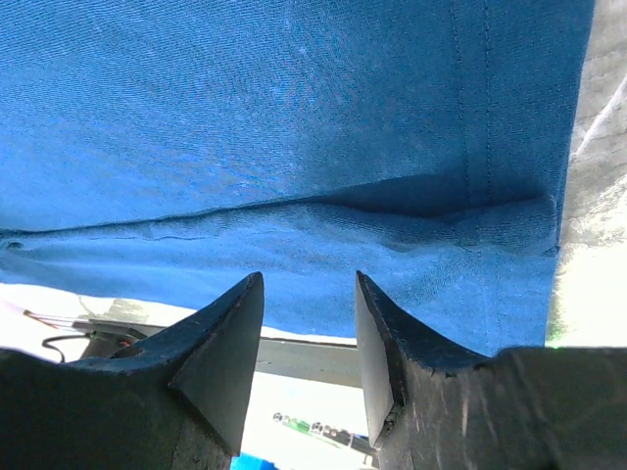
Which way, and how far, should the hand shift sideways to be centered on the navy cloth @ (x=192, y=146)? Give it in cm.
About 4.5 cm to the left, I think.
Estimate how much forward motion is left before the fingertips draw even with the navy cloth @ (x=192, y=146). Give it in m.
Approx. 0.040 m.
